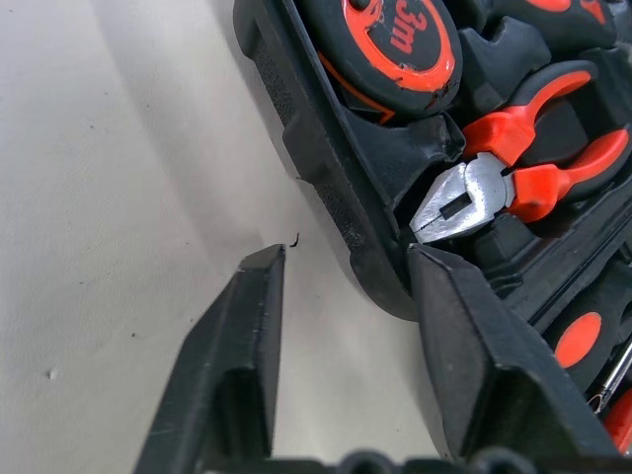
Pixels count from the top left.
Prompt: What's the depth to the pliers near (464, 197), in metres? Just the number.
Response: 0.125

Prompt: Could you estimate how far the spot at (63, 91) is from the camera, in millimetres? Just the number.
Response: 106

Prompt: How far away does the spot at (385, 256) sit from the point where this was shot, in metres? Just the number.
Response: 0.109

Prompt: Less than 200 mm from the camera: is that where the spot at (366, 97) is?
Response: Yes

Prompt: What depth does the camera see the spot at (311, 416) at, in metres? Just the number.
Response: 0.119

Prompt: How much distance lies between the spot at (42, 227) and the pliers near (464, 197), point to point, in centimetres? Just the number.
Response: 12.0

